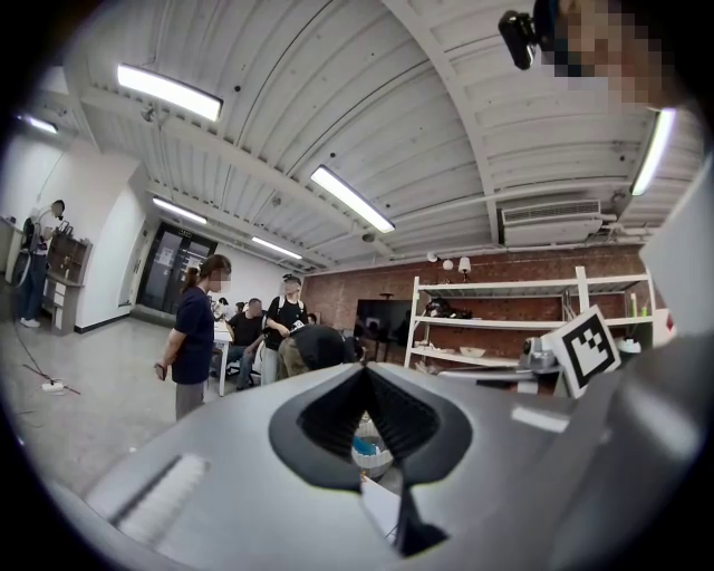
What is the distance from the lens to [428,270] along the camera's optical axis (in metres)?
2.90

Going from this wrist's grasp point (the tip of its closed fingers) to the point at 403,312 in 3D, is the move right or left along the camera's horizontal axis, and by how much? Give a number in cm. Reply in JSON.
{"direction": "right", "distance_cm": 68.7}

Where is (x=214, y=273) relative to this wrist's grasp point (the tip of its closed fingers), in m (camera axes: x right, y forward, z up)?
(-0.935, 0.775, 0.120)

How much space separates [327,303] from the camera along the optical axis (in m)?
4.51

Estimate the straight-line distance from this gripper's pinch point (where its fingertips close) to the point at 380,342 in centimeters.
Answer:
279.7

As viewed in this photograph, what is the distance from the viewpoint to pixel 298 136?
133.3 cm

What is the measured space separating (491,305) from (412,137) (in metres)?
2.31

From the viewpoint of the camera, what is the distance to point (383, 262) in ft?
11.89

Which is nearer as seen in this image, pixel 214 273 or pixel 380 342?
pixel 214 273

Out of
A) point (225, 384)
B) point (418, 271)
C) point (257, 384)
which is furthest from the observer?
point (418, 271)

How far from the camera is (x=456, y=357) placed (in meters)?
1.68

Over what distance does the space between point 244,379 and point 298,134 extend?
2.89 m

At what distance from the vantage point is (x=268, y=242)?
327.6cm

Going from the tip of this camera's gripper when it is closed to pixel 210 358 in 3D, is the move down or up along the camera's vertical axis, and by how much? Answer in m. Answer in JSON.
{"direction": "down", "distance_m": 0.441}

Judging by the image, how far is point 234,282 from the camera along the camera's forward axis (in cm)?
403.2

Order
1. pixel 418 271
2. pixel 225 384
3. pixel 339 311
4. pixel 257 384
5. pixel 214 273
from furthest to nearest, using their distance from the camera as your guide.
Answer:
pixel 339 311 → pixel 418 271 → pixel 257 384 → pixel 225 384 → pixel 214 273

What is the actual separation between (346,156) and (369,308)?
7.693ft

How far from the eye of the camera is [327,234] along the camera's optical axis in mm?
3340

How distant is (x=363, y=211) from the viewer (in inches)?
72.84

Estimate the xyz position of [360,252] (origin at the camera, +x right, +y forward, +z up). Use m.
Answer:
(0.043, 3.946, 0.751)

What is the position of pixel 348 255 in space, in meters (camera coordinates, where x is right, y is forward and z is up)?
(-0.270, 4.288, 0.729)

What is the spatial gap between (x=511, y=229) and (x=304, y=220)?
3.22 m

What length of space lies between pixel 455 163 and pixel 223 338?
125.35 inches

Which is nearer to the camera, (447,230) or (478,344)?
(478,344)

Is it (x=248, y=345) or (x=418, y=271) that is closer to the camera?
(x=248, y=345)

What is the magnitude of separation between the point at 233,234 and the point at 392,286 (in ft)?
12.75

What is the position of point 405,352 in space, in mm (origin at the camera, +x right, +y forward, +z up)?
(803, 2736, -1196)
